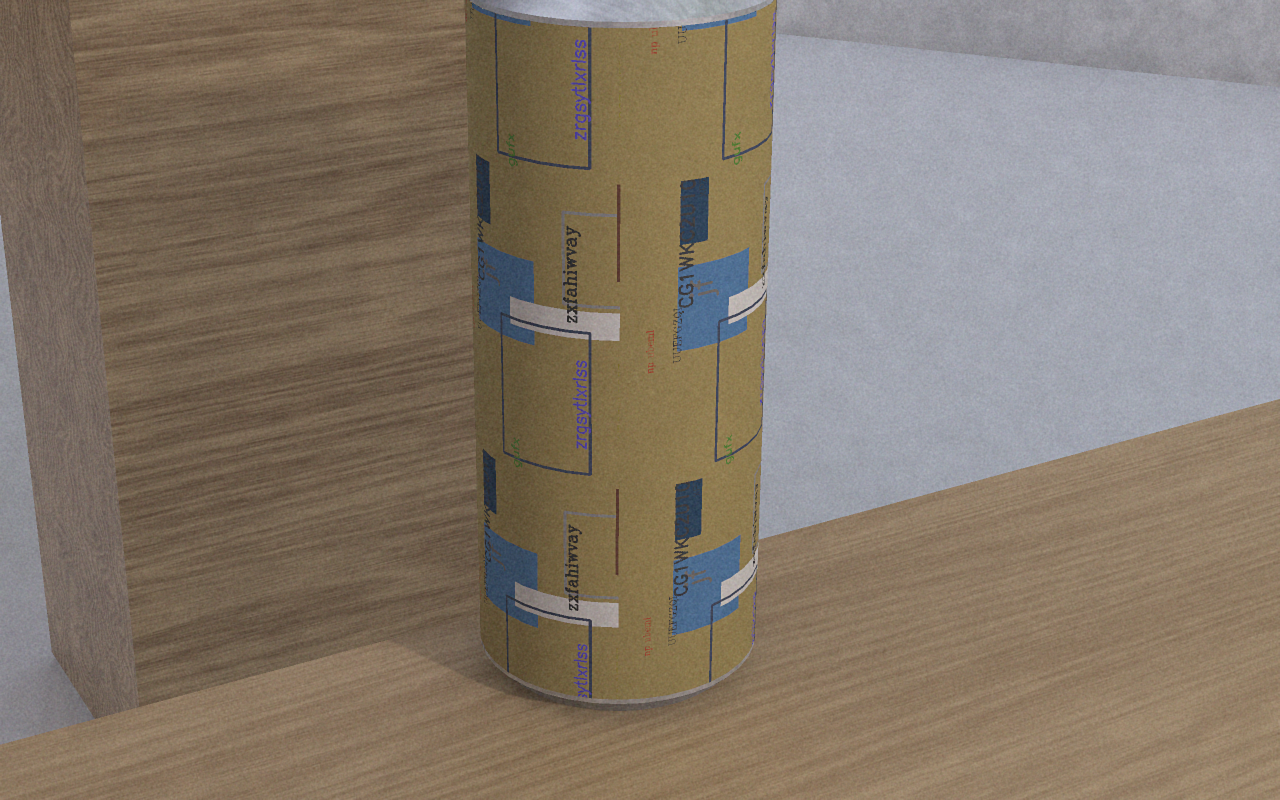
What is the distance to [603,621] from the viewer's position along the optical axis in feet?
1.260

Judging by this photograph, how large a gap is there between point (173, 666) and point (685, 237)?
4.231 feet

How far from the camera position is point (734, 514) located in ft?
1.269

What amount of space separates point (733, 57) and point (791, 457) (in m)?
1.841

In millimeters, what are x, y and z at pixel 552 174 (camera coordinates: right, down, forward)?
(-14, -37, 353)

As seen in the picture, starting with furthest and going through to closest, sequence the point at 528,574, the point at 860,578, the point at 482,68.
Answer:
the point at 860,578, the point at 528,574, the point at 482,68

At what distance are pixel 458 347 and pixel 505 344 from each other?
4.064ft

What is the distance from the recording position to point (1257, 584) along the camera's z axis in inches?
17.44

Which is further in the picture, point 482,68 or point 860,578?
point 860,578

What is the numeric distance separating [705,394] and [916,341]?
6.966 ft

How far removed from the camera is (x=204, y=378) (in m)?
1.507

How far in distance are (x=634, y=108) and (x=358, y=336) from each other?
1.229m

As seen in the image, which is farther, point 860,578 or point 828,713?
point 860,578

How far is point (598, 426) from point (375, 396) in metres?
1.229

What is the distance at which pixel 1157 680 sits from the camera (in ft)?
1.338

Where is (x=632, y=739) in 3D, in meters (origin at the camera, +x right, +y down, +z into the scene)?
(-0.001, 0.061, 0.388)

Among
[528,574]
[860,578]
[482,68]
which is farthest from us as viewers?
[860,578]

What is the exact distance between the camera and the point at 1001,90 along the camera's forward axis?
3.451m

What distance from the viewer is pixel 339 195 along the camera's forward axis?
151.0cm

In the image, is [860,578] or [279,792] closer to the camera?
[279,792]

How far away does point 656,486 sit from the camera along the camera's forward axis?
37.4 cm

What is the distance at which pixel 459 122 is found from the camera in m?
1.538

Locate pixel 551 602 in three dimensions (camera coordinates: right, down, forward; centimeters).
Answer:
(-1.6, 3.6, 38.6)
